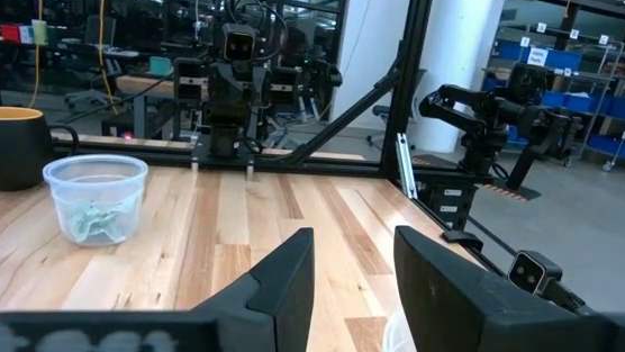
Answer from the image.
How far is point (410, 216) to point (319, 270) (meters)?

Best guess: 0.267 m.

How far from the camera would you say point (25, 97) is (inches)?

Depth: 164.5 in.

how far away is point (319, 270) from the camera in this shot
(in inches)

Maybe 17.5 in.

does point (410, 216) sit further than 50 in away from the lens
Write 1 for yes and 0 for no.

0

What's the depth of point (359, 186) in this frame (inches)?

It's 30.3 in away.

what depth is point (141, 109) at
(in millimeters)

Maybe 2111 mm.

